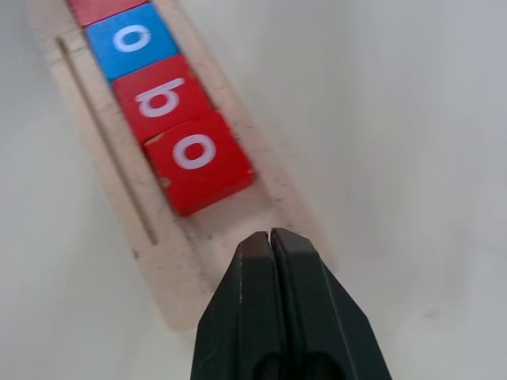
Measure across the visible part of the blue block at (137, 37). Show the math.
Actual span ≈ 3.0 cm
Edges: (96, 54), (165, 26)
Span in pixels = √((165 − 96)² + (54 − 26)²) = 74 px
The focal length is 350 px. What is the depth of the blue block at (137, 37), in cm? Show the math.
Distance = focal length × actual span ÷ span in pixels = 350 × 3.0 ÷ 74 = 14.2 cm
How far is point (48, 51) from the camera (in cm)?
14.4
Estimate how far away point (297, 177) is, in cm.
13.0
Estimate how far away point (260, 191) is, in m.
0.128
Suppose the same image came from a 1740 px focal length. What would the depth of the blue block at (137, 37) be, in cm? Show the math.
Distance = focal length × actual span ÷ span in pixels = 1740 × 3.0 ÷ 74 = 70.5 cm
